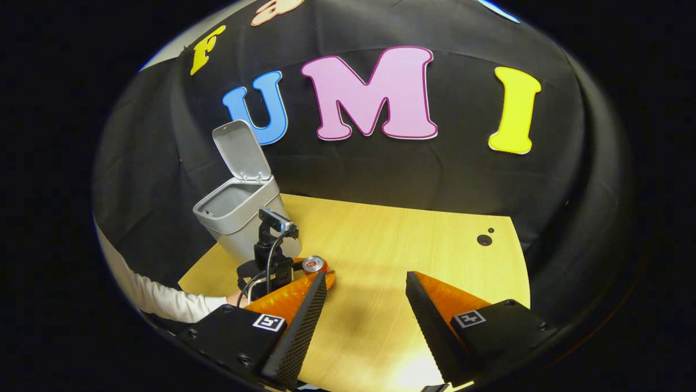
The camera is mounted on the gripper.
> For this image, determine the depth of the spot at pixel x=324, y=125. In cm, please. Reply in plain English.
From the lens, the spot at pixel x=324, y=125 is about 56.2 centimetres away.
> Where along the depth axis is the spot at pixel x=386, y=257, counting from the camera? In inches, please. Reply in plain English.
The spot at pixel x=386, y=257 is at a depth of 20.2 inches.
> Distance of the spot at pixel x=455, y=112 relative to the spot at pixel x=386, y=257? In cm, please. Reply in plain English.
A straight line from the spot at pixel x=386, y=257 to the spot at pixel x=455, y=112 would be 51.7 centimetres long.
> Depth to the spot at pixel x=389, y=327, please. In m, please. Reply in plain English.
The spot at pixel x=389, y=327 appears at a camera distance of 0.324 metres.
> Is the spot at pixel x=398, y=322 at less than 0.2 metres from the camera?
Nope.
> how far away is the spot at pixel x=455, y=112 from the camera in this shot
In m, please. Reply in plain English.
The spot at pixel x=455, y=112 lies at roughly 0.381 metres from the camera.
